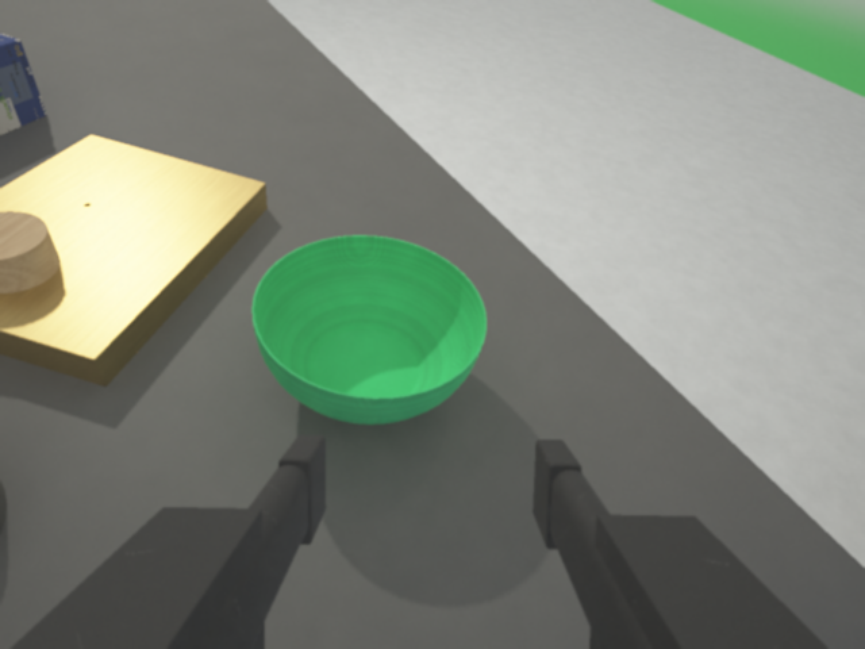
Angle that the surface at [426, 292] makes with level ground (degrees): 63
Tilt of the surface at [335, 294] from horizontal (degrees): 51
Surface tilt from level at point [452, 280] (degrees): 85
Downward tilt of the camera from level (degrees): 44
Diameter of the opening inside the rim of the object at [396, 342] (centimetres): 13.3
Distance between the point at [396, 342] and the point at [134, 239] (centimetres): 19.7
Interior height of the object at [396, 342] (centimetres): 5.6
